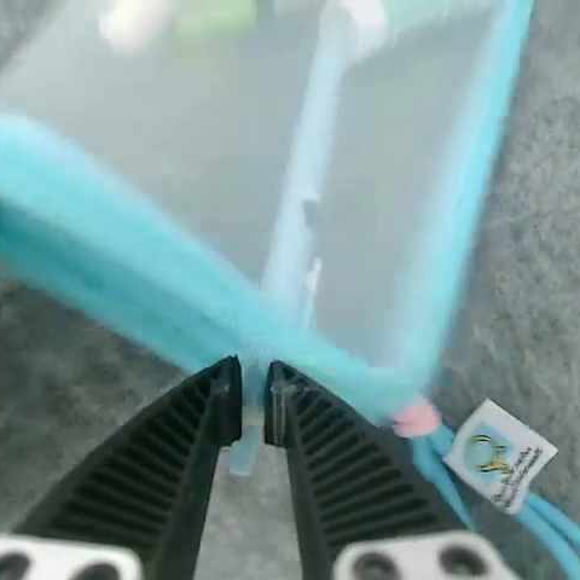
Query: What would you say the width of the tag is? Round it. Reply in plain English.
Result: It's about 3 cm across.
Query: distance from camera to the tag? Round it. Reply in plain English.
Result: About 20 cm from the camera.
